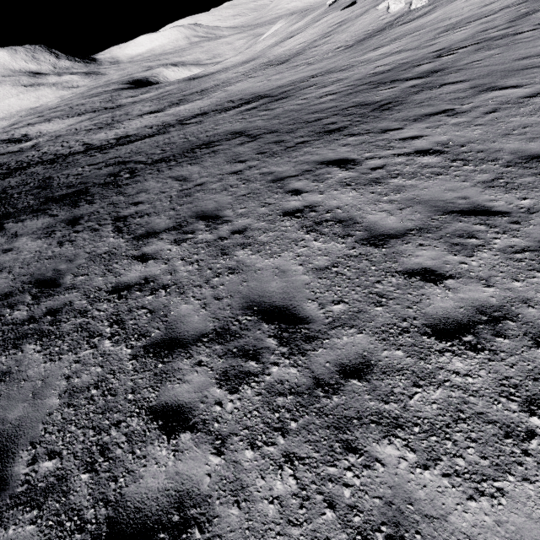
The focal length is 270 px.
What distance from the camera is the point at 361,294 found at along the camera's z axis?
4156 millimetres

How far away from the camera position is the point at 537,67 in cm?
934

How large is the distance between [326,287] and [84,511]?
3.94 meters

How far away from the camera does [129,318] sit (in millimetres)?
4859

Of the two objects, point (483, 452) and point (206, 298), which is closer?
point (483, 452)

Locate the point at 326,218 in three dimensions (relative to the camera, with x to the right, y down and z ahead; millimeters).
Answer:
(1242, -1149, 5977)

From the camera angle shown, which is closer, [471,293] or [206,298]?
[471,293]

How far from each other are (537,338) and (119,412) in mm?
5190

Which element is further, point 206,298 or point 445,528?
point 206,298

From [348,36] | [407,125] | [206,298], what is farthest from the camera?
[348,36]

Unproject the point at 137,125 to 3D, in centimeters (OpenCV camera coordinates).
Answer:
(-1603, -1745, 3256)

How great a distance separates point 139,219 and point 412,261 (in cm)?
750

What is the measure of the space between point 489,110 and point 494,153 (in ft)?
9.65

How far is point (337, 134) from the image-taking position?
32.4 ft

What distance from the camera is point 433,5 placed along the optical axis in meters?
26.0

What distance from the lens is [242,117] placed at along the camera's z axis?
17844mm

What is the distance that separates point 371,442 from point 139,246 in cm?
641

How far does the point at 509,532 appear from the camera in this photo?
2113 mm

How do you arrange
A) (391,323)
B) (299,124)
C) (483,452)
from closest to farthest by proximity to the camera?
1. (483,452)
2. (391,323)
3. (299,124)

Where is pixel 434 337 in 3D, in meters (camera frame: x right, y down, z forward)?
(2.06, 0.84, 3.40)

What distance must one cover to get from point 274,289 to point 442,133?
7.13 m

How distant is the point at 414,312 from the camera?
12.2 ft

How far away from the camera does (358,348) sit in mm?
3490
